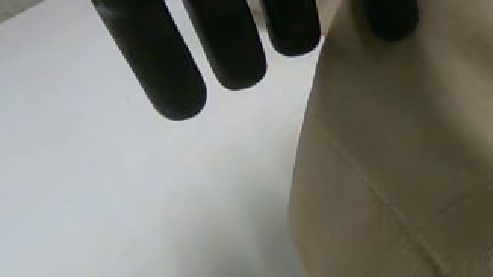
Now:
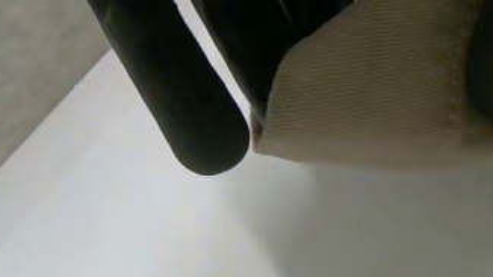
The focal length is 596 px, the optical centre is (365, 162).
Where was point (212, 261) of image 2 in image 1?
[44, 134]
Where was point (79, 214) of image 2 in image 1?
out of view
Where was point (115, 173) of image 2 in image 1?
[23, 76]
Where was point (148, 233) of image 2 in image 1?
[22, 114]
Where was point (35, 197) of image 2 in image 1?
out of view
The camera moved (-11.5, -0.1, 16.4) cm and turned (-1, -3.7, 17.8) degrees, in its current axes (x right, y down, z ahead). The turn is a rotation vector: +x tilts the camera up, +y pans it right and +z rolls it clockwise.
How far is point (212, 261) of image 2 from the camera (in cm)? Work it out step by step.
Match in image 1: (44, 134)
Lens distortion: small
Corrected for the turn = (44, 134) rotated by (1, 3.7, -17.8) degrees = (97, 215)
Parallax in x = 97 - 212 = -115 px
Pixels from centre = 97 - 365 = -268 px
Depth = (focal length * move right - pixels from centre * move ahead) / parallax = (596 * (-11.5) - (-268) * 16.4) / (-115) = (-6854 - (-4395.2)) / (-115) = -2458.8 / (-115) = 21.4 cm
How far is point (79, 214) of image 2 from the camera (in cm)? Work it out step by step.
Match in image 1: out of view, so can't triangulate
Depth by eye ~ 31.4 cm
